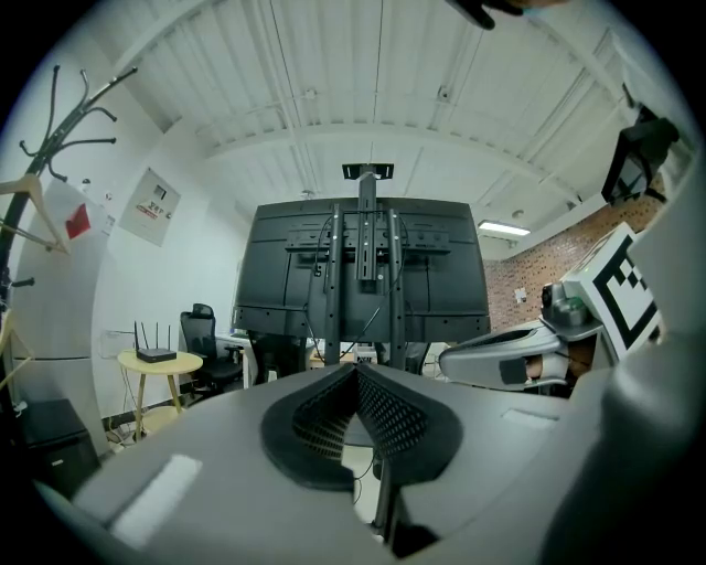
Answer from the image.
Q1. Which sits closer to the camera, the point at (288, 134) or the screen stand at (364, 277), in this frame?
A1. Pretty sure it's the screen stand at (364, 277).

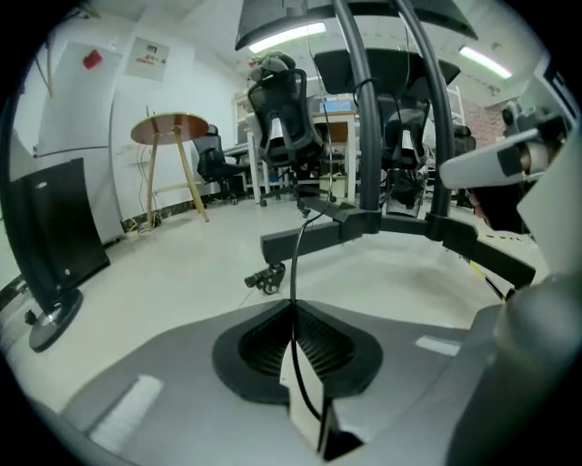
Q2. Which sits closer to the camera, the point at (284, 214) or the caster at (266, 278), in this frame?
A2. Pretty sure it's the caster at (266, 278).

